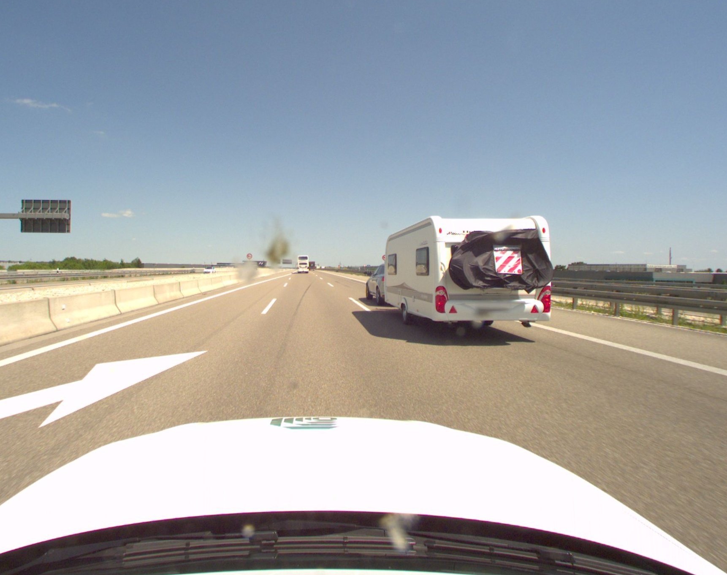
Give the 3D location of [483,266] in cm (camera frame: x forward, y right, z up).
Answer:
(692, 184, 34)

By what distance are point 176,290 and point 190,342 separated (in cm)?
1224

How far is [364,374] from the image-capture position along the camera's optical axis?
19.4ft

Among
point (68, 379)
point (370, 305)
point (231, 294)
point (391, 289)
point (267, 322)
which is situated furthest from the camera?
point (231, 294)

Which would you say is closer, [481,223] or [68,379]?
[68,379]

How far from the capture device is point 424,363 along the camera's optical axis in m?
6.68

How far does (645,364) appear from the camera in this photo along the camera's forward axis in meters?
7.09

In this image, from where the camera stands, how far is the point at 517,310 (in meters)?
7.49

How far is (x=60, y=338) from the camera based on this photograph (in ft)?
26.0

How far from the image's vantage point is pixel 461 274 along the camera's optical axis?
24.0ft

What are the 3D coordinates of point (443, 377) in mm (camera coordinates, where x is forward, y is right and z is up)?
(5889, 1015, -1185)

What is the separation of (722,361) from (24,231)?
5856 cm

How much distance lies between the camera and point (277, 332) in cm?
923

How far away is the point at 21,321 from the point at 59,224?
4663 centimetres

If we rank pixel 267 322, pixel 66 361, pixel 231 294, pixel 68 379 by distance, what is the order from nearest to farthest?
1. pixel 68 379
2. pixel 66 361
3. pixel 267 322
4. pixel 231 294

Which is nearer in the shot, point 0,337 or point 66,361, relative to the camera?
point 66,361

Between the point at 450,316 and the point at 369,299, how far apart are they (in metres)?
11.2

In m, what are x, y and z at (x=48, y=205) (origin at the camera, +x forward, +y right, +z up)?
(43.03, -37.55, 9.47)

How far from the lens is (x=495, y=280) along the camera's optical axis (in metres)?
6.87

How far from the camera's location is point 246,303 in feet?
52.9

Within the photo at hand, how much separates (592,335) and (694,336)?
6.44 ft

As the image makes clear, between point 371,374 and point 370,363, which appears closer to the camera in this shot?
point 371,374

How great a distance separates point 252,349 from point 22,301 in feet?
21.1
